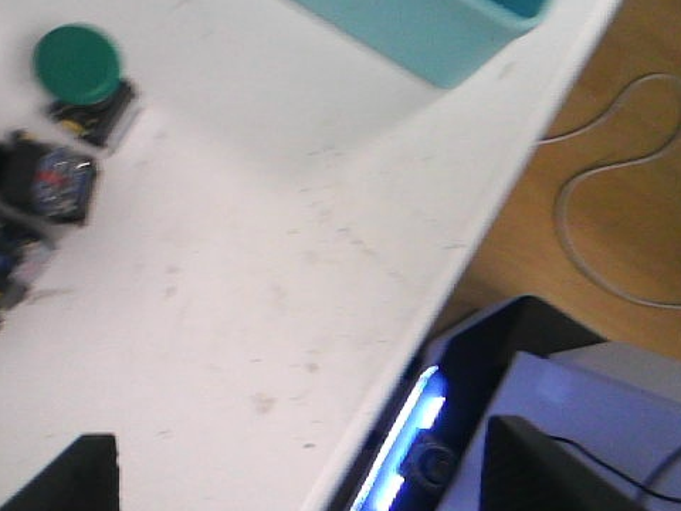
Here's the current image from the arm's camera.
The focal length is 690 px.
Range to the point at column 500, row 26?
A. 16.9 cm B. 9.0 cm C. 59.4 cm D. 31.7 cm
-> D.
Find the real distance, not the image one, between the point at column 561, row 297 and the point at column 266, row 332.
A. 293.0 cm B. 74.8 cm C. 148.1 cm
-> B.
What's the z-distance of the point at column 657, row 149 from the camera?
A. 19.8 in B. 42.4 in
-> B.
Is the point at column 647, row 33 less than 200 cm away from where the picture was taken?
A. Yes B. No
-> A.
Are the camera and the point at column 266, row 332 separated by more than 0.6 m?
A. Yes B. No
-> B.
